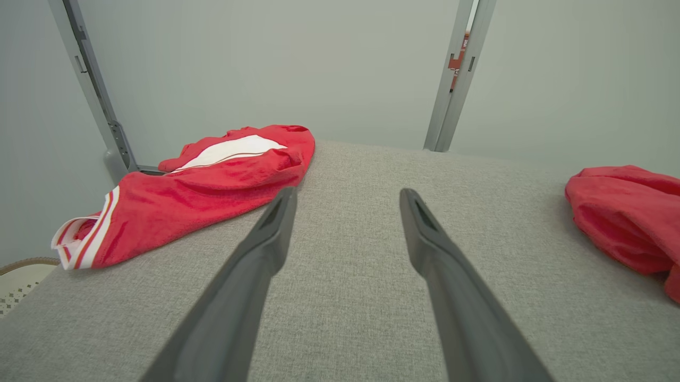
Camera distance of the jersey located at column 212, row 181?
Approximately 27.9 cm.
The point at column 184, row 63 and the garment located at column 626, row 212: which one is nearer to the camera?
The closer one is the garment located at column 626, row 212.
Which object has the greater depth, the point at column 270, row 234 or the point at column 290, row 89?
the point at column 290, row 89
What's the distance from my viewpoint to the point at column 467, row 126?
Roughly 72.3 cm.
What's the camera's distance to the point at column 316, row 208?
Roughly 29.4 cm from the viewpoint.
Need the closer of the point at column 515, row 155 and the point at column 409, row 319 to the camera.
It looks like the point at column 409, row 319 is nearer.
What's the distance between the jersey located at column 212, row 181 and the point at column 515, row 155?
Somewhere around 80.6 cm.
